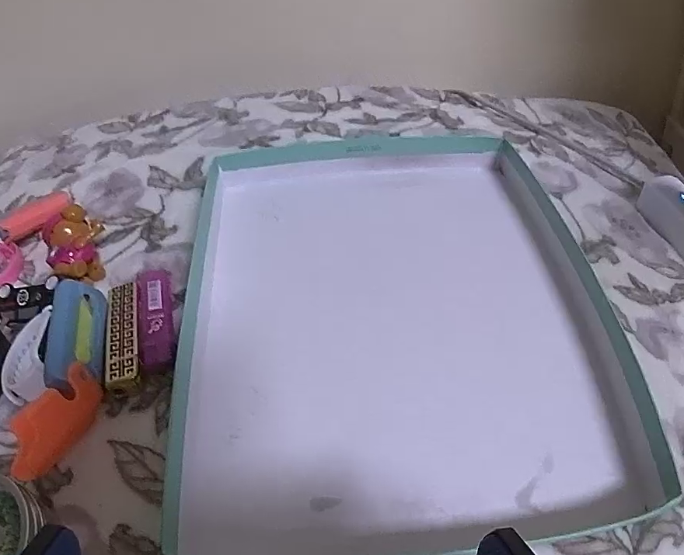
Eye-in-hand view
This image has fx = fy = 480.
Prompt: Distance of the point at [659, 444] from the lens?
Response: 7.3 inches

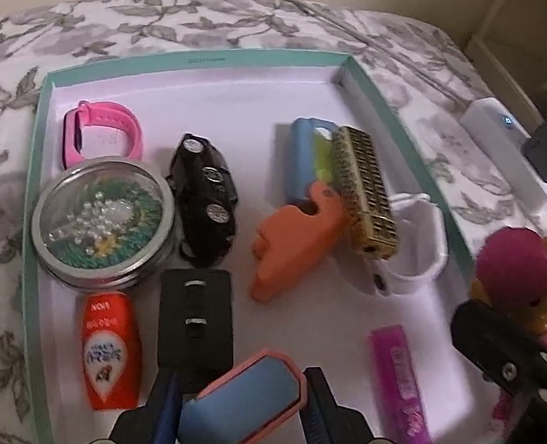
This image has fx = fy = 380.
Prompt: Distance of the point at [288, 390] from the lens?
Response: 3.9 inches

